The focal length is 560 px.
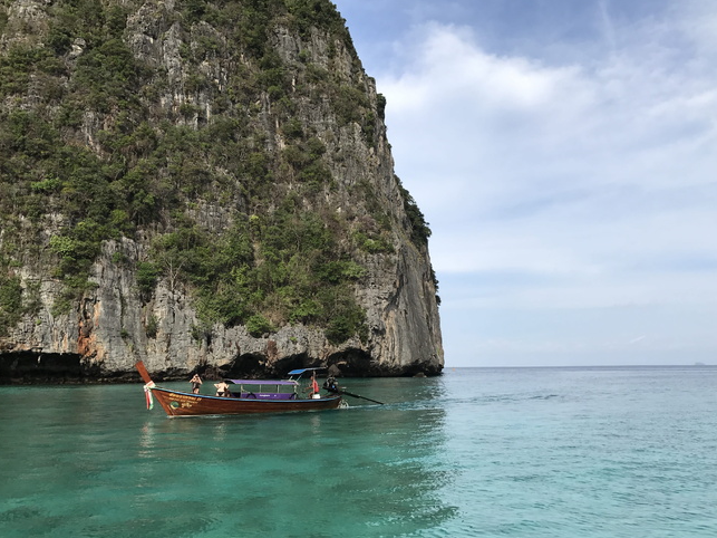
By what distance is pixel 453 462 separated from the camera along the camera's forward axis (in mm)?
15323

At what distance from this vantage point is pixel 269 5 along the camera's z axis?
6326 cm

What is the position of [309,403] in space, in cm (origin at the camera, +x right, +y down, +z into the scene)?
(-222, 607, 2553)

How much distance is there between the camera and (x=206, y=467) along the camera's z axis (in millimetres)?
13956

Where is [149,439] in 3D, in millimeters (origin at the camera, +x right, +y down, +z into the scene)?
(-6557, 5344, 17772)

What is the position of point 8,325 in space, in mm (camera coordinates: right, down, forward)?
(-22954, 3687, 36935)

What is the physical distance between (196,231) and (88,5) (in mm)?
25180

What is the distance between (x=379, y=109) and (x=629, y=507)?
208 feet

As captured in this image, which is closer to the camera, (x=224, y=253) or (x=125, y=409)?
(x=125, y=409)

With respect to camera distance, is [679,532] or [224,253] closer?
[679,532]

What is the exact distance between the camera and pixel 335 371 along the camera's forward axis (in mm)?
50320

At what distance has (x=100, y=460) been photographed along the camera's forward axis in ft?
47.2

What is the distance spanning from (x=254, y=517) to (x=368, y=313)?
135 ft

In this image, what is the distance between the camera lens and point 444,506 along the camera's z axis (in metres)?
11.1

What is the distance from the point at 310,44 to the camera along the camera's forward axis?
63.5 meters

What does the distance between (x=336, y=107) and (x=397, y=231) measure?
49.1 feet

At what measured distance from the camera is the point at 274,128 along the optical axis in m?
59.0

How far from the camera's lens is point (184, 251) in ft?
148

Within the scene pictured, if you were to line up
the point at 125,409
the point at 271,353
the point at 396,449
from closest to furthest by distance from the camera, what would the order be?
the point at 396,449
the point at 125,409
the point at 271,353

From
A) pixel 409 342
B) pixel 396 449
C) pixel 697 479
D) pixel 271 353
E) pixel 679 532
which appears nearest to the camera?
pixel 679 532

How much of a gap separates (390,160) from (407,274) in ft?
63.0

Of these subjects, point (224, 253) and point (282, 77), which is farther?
point (282, 77)

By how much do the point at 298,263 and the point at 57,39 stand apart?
93.6 ft
